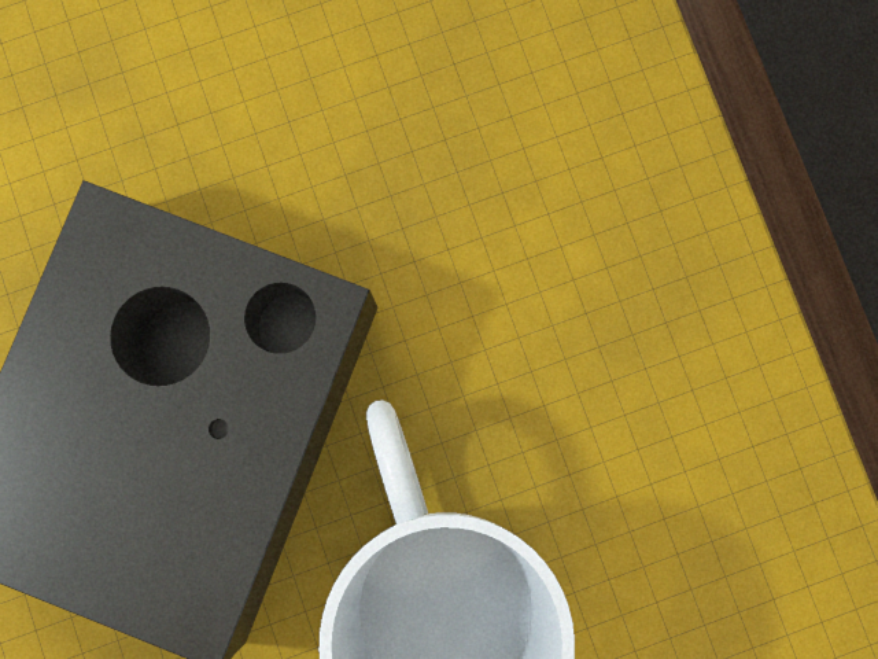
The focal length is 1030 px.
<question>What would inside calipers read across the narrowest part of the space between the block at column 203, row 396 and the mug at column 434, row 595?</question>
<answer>1.4 centimetres</answer>
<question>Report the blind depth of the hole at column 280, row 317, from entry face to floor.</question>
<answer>3.0 centimetres</answer>
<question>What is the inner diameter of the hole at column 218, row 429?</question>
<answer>0.7 centimetres</answer>
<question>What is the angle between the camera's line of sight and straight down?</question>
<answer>6 degrees</answer>
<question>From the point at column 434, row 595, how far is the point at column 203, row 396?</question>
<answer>11.8 centimetres</answer>
